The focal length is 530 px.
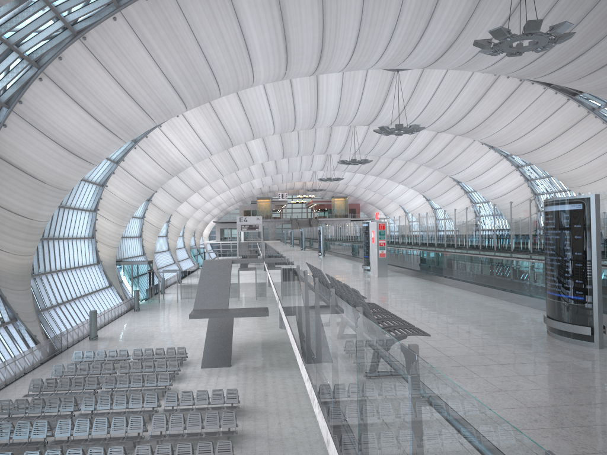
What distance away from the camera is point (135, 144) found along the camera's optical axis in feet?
136

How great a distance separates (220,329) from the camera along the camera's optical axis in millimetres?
29120

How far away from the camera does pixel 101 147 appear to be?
28668mm

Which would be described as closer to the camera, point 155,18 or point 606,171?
point 155,18

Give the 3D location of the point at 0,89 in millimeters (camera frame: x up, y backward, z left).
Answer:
(5748, -21923, 12645)

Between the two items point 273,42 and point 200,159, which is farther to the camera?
point 200,159

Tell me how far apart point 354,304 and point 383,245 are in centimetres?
1123

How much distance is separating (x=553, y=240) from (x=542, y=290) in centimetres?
301

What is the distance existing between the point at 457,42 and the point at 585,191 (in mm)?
29625

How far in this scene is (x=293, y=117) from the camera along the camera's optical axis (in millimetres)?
45986

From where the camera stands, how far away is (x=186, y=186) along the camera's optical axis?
63.5 meters

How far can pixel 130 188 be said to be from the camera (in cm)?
4467

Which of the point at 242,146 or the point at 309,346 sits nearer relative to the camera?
the point at 309,346

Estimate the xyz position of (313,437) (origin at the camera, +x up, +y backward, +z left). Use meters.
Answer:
(-6.64, -16.61, -0.33)

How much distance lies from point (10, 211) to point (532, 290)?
25503 millimetres

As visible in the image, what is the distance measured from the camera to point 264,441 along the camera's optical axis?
16.4 metres

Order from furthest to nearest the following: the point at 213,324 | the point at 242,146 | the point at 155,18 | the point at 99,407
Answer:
the point at 242,146 > the point at 213,324 > the point at 155,18 > the point at 99,407

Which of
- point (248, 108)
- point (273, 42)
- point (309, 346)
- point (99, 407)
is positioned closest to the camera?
point (309, 346)

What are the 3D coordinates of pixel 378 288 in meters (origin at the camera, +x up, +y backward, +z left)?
(-1.59, -13.79, -1.97)

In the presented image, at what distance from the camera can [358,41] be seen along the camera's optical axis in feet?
93.5

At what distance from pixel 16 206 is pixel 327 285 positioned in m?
23.8

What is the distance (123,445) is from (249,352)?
12.8m

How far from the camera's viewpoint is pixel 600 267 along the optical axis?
6.39m
